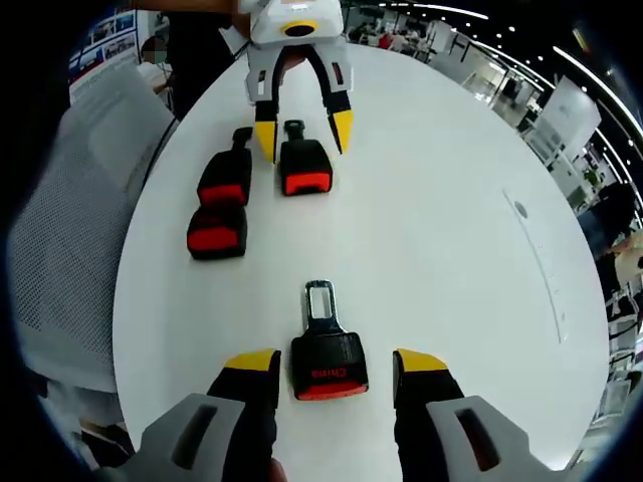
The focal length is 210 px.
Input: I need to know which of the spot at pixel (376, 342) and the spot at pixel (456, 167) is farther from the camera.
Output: The farther one is the spot at pixel (456, 167).
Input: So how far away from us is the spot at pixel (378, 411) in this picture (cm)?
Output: I'd say 13.5 cm.
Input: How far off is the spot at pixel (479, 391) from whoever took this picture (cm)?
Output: Somewhere near 14.3 cm.
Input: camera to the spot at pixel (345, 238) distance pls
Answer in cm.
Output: About 20.3 cm from the camera.
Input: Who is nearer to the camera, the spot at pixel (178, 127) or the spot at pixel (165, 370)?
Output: The spot at pixel (165, 370) is in front.
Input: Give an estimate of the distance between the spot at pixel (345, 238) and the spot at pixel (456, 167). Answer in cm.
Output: Estimated: 25.5 cm.
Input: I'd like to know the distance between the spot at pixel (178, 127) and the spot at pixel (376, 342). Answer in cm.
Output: My estimate is 46.0 cm.
